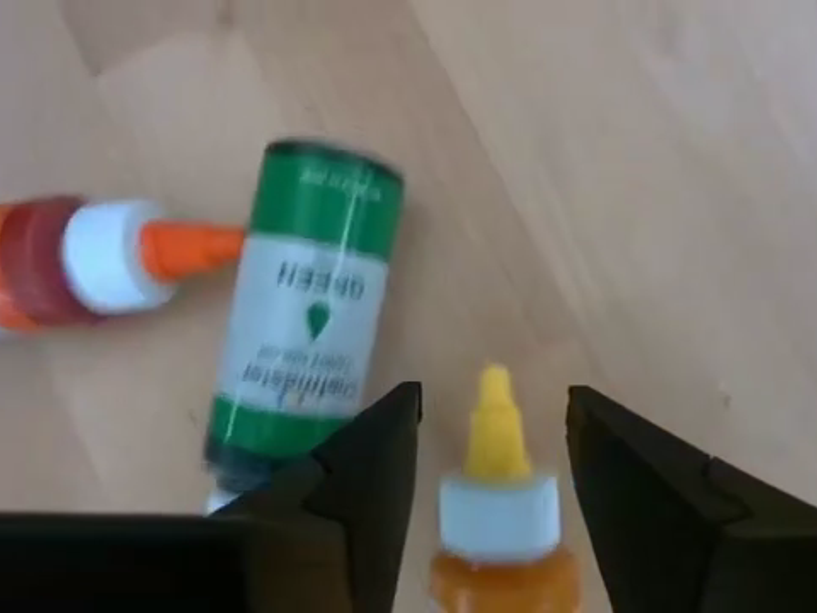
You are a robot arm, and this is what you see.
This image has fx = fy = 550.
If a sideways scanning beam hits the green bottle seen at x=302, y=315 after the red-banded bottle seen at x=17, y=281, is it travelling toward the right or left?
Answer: Right
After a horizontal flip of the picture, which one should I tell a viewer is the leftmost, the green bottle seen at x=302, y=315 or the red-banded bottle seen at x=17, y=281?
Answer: The green bottle
